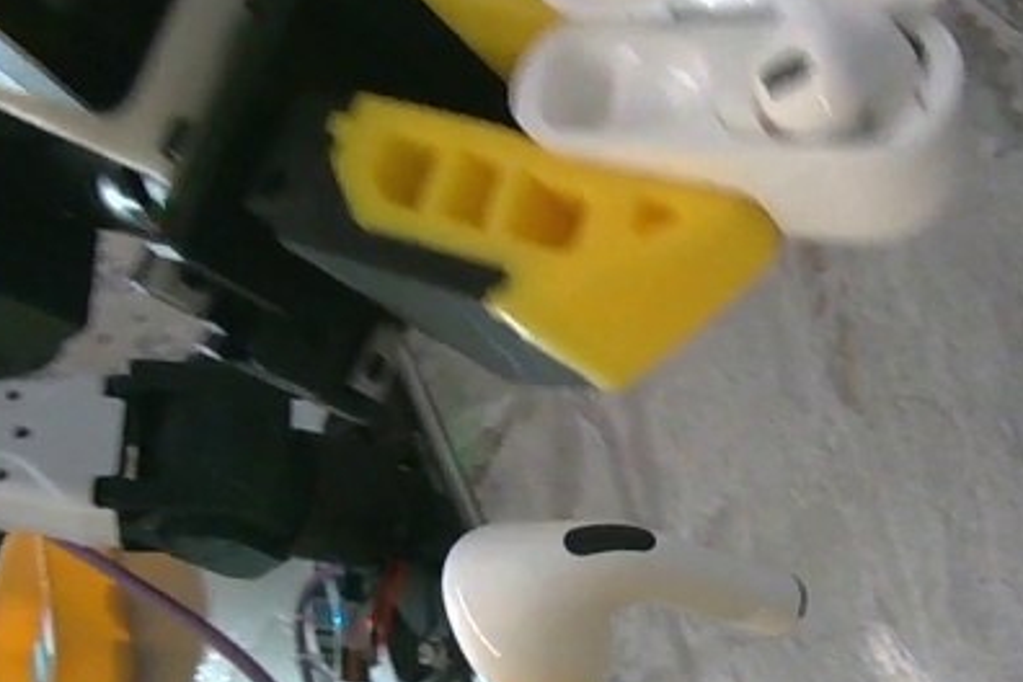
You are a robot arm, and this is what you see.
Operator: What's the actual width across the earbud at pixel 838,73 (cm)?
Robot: 1.9
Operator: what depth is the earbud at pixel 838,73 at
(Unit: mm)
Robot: 114
